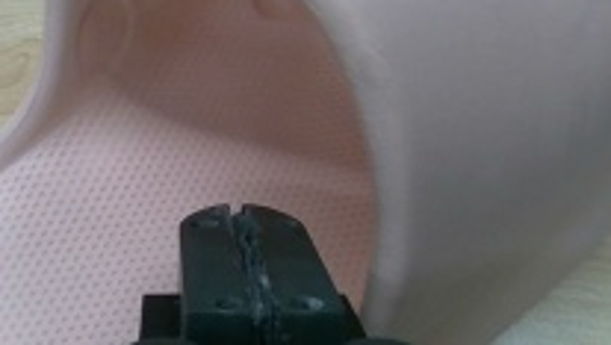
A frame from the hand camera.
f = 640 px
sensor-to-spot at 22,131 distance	15cm
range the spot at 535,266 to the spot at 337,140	5cm
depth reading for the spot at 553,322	14cm
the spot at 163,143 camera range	15cm
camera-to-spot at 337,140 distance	15cm
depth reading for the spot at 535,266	11cm
